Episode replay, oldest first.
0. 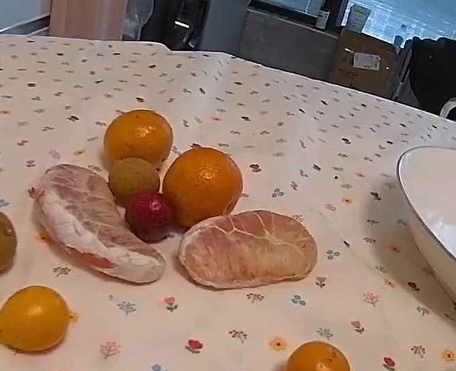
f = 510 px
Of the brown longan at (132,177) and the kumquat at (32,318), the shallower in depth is the kumquat.
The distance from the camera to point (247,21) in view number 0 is 2799 mm.
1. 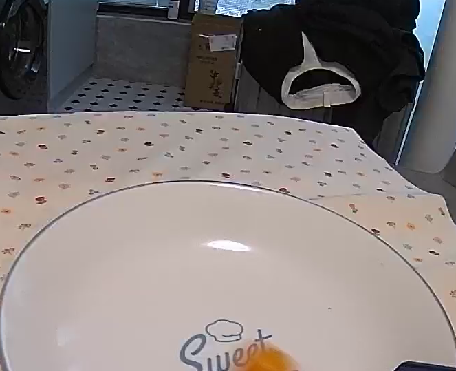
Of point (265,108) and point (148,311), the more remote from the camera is point (265,108).
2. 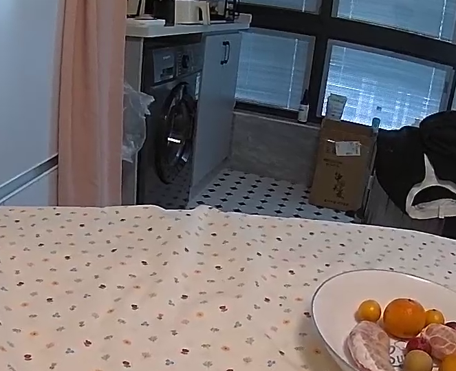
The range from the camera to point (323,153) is 2710 mm.
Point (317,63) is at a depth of 2942 mm.
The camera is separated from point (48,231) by 610 mm.
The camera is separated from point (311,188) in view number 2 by 2799 mm.
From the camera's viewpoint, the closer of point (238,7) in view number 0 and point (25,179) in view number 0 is point (25,179) in view number 0.
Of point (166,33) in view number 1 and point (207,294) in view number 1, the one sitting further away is point (166,33) in view number 1.
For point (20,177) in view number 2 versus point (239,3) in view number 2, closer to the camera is point (20,177) in view number 2.
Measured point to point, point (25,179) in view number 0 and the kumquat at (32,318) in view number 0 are 114 mm apart.
